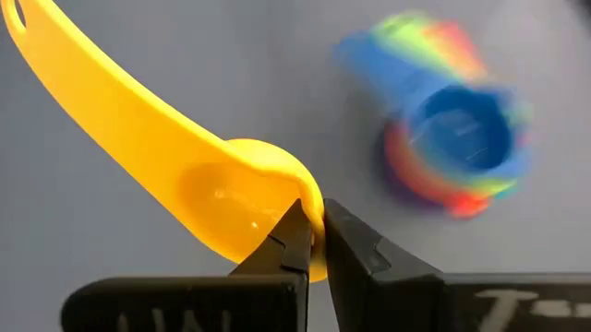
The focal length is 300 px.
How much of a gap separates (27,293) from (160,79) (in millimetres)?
168

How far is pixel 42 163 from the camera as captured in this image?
21.2 centimetres

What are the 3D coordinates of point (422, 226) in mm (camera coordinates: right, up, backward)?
(84, -38, -199)

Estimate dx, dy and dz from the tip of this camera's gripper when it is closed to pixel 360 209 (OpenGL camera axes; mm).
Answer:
(33, -9, -94)

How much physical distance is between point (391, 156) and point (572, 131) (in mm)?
138

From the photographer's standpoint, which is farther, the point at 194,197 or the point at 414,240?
the point at 414,240

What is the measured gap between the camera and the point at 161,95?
0.769ft

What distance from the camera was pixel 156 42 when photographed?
24.9 centimetres

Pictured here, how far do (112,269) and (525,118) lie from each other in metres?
0.31

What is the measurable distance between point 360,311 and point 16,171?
0.839 ft

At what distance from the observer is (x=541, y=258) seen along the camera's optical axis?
19.4cm

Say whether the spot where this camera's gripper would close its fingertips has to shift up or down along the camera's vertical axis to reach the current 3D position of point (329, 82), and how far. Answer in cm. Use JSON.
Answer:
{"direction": "up", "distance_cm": 8.7}

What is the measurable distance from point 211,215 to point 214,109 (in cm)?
14.1

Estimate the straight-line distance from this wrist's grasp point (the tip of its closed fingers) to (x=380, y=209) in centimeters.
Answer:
10.5

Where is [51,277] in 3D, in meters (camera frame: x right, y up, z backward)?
(-0.154, -0.069, -0.190)

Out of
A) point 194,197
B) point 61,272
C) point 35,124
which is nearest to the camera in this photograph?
point 194,197

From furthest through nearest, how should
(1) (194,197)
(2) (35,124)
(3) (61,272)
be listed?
1. (2) (35,124)
2. (3) (61,272)
3. (1) (194,197)

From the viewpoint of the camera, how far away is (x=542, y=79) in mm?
239

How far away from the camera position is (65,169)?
212 mm

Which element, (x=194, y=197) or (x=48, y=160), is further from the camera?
(x=48, y=160)

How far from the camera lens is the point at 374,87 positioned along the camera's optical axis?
0.24m

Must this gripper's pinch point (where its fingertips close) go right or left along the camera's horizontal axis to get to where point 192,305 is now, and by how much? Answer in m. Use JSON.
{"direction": "left", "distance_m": 0.023}

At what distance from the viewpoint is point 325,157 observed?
0.22m

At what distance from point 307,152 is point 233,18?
138 mm

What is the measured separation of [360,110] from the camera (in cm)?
23.2

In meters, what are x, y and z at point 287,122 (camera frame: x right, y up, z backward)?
(-0.006, 0.035, -0.231)

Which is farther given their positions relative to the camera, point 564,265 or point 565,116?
point 565,116
